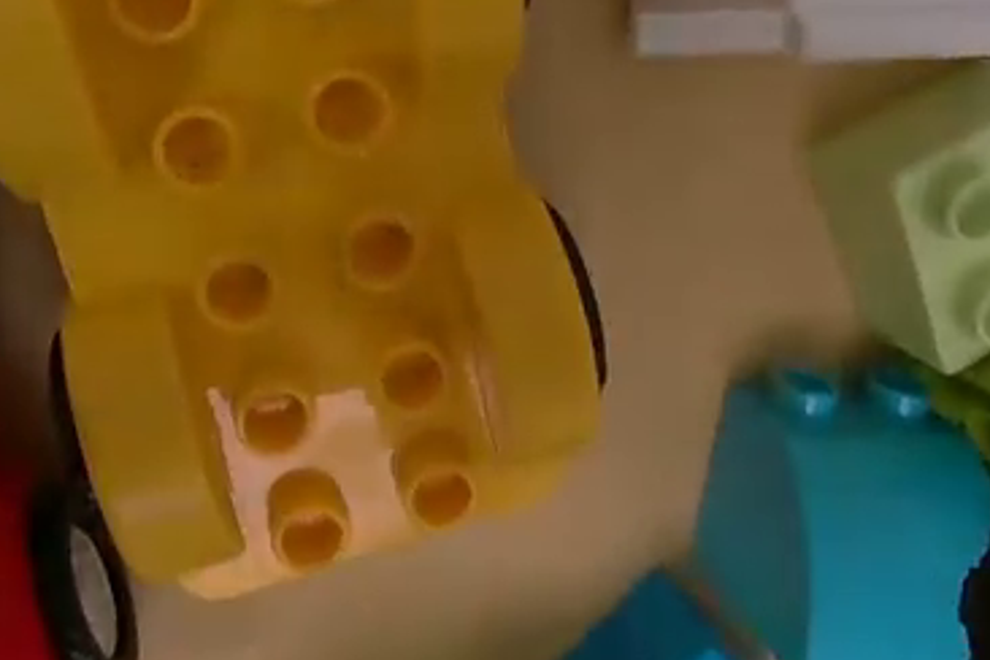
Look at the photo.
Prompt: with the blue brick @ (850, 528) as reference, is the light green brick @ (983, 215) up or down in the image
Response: Up.

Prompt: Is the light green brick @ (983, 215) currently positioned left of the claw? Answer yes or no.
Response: No.

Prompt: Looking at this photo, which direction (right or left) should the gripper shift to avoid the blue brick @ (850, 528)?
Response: Left.

